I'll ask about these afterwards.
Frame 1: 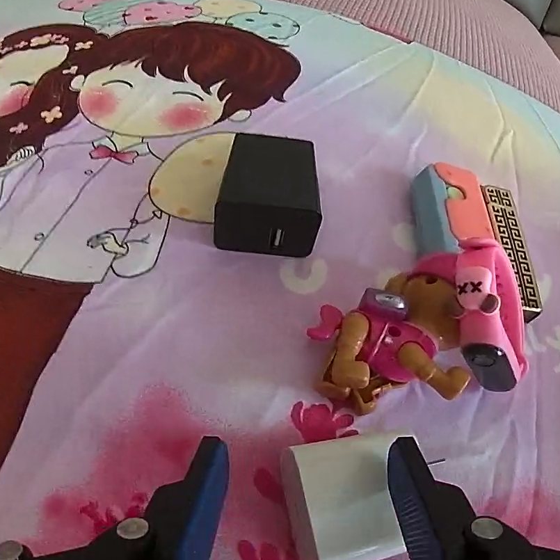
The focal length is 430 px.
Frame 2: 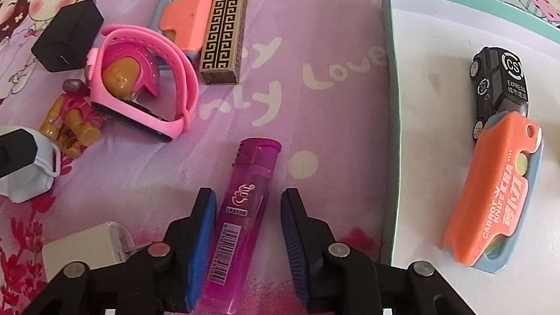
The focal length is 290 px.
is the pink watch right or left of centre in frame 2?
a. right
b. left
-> b.
